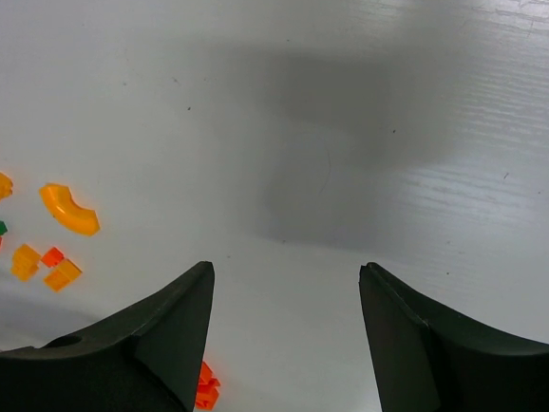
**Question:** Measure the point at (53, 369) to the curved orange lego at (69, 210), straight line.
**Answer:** It's about 23.6 centimetres.

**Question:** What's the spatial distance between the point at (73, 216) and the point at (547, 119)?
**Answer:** The distance is about 27.3 centimetres.

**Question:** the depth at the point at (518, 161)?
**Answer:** It's about 15.2 centimetres away.

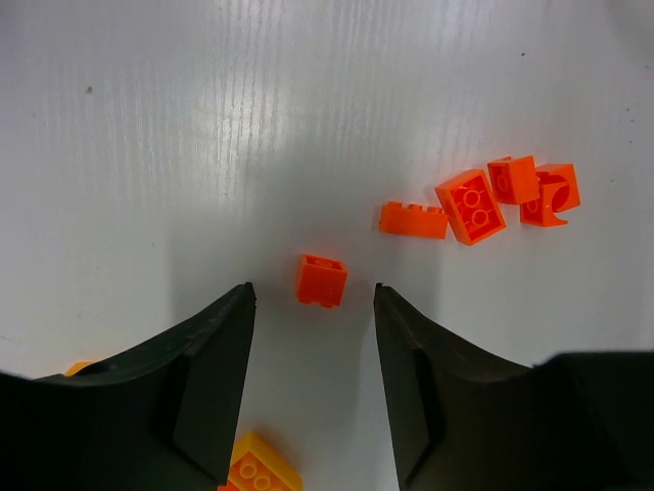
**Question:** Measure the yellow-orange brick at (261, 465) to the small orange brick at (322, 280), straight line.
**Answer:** It's about 8.2 centimetres.

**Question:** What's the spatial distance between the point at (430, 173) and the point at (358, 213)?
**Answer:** The distance is about 3.1 centimetres.

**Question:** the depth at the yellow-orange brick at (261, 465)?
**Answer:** It's about 16.0 centimetres away.

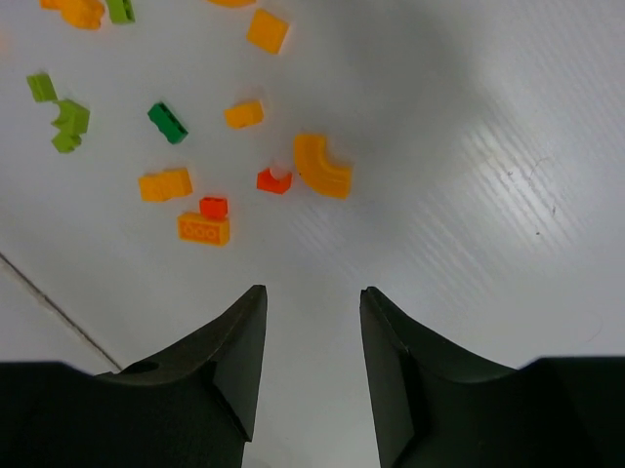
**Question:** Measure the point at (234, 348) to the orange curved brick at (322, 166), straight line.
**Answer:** It's about 14.3 centimetres.

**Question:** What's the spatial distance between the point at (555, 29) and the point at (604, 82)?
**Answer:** The distance is about 3.3 centimetres.

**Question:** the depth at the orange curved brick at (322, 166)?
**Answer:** It's about 21.4 centimetres away.

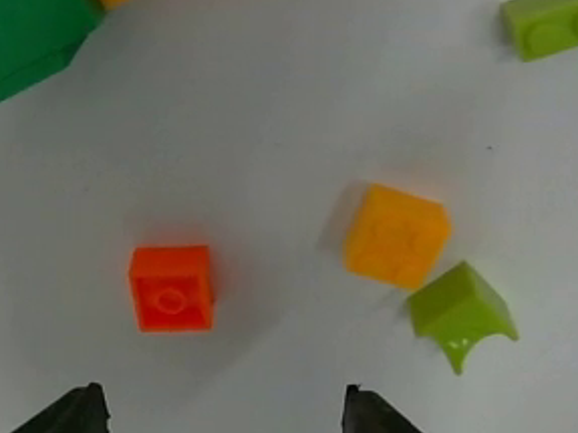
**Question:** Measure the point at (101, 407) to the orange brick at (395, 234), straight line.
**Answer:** It's about 6.5 centimetres.

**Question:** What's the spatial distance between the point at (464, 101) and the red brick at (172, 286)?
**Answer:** The distance is about 6.7 centimetres.

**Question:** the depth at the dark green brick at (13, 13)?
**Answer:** It's about 12.6 centimetres away.

